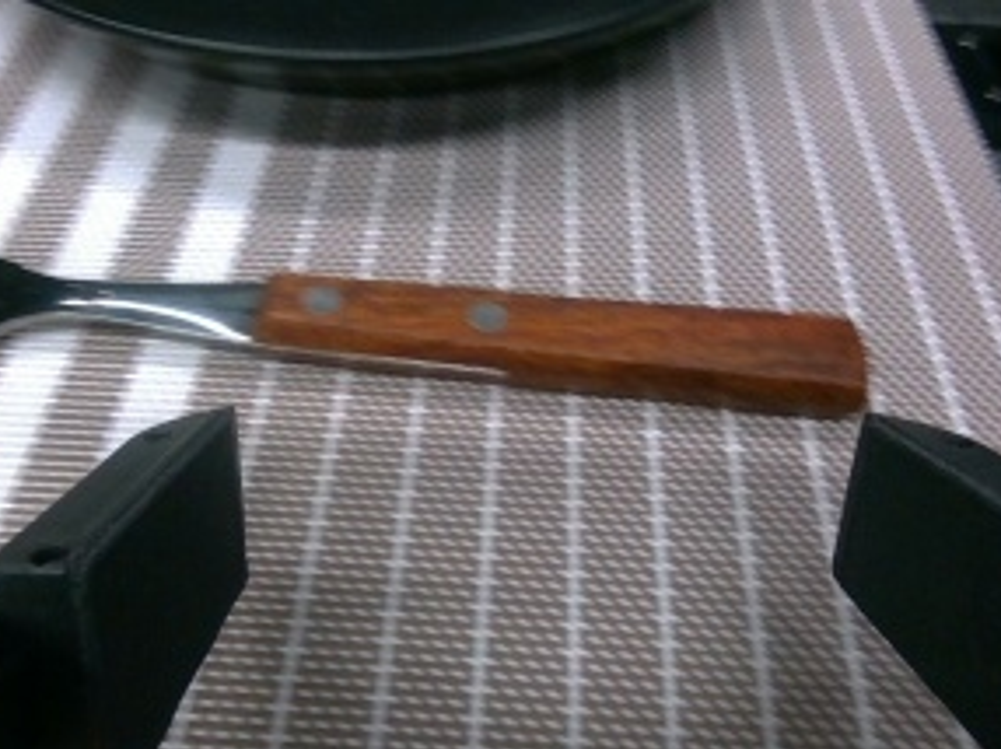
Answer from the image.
Prompt: After turning this image 90 degrees to the left, is the brown wooden handle in the bottom or top half?
Response: top

Prompt: To slide the brown wooden handle to the horizontal centre of the photo, which way should it move, left or right?
Response: left

